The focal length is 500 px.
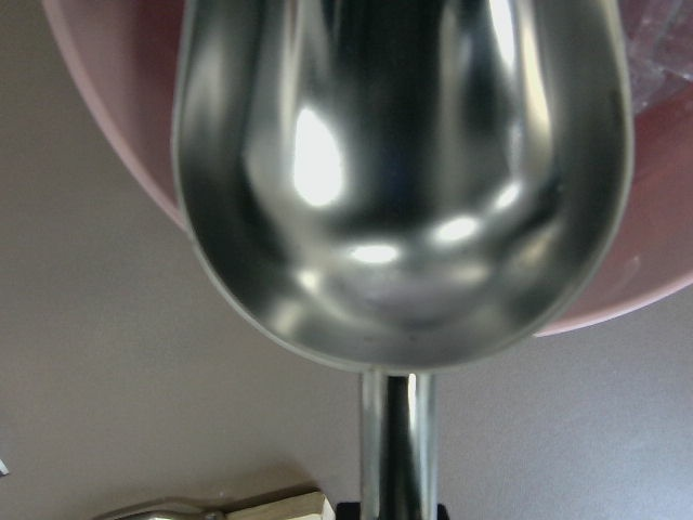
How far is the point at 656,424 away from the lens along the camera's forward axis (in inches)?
10.36

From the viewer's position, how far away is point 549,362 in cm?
25.1

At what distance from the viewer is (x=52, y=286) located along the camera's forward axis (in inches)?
9.54

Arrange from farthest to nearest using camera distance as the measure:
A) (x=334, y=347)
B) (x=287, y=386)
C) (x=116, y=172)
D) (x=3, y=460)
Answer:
(x=3, y=460) > (x=287, y=386) > (x=116, y=172) > (x=334, y=347)

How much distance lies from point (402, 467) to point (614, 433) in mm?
216

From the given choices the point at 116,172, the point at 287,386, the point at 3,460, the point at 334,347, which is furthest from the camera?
the point at 3,460

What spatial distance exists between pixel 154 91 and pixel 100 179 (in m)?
0.095

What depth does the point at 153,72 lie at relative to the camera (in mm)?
146

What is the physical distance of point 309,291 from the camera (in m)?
0.110

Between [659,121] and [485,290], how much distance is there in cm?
8.9

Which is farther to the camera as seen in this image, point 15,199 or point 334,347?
point 15,199

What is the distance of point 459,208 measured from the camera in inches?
4.50

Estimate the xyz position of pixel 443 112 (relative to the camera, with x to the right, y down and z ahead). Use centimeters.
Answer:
(2.2, -3.4, 11.7)

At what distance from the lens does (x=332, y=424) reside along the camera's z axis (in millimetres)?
269

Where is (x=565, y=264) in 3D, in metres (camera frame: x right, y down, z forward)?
(0.045, 0.001, 0.103)

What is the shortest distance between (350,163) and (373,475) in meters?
0.069

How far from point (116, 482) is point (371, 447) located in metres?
0.247

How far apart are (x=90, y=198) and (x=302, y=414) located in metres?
0.149

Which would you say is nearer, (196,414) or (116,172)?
(116,172)

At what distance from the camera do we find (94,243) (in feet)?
0.766

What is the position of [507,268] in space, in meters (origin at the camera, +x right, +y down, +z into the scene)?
(0.034, 0.002, 0.108)

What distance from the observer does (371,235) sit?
11.5 cm

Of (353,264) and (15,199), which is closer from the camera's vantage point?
(353,264)
